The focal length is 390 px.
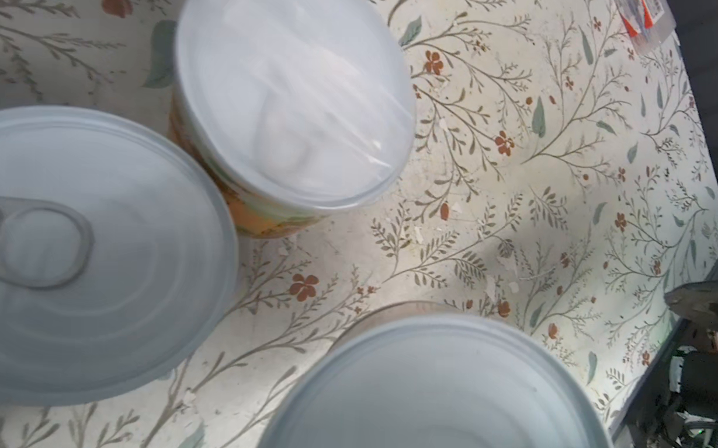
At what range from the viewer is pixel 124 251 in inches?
5.07

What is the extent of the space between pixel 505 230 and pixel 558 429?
218mm

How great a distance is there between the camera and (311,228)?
0.216 m

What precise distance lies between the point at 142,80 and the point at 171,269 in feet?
0.329

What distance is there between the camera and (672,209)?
390mm

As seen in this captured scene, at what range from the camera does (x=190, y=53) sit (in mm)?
120

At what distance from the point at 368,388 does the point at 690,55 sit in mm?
663

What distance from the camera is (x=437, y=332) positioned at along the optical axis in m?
0.075

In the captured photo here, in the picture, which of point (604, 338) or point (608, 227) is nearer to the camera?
point (604, 338)

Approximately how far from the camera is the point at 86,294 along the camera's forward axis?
124 mm

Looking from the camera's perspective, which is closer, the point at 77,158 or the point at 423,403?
the point at 423,403

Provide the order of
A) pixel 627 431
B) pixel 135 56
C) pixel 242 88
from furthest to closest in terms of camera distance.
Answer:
pixel 627 431
pixel 135 56
pixel 242 88

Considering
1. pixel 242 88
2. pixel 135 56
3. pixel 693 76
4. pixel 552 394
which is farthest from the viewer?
pixel 693 76

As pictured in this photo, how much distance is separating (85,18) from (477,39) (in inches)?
8.82

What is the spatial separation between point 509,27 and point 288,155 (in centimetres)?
26.0

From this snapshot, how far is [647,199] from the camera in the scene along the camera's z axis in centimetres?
36.9

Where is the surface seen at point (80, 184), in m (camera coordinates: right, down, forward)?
(-0.074, -0.009, 0.127)

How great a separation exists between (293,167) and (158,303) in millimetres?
55

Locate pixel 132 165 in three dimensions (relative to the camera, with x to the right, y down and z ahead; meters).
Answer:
(-0.063, -0.015, 0.132)

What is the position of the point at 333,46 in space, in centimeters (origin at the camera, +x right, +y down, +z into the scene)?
(-0.6, -5.3, 13.5)

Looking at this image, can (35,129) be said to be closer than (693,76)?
Yes

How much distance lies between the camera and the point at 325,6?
136 mm

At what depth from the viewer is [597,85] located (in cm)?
35.2
